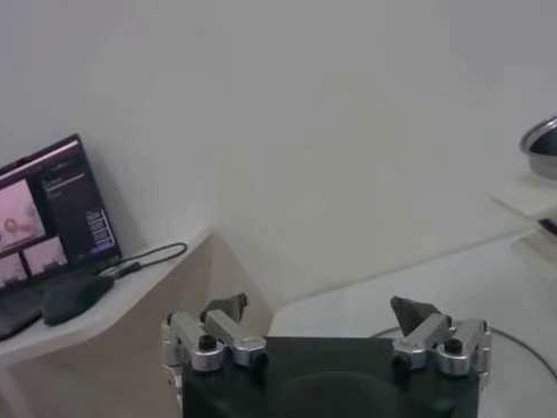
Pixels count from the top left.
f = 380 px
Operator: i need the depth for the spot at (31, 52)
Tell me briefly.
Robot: 73.7 cm.
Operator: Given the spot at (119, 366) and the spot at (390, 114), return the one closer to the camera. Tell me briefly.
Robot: The spot at (390, 114) is closest.
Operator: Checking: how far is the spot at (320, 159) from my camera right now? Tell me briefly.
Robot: Around 65.8 cm.
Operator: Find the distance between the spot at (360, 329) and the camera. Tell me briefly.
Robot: Its depth is about 55.0 cm.
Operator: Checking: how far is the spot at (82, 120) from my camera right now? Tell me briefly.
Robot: Depth: 74.5 cm.
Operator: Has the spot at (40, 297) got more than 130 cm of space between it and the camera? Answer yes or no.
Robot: no
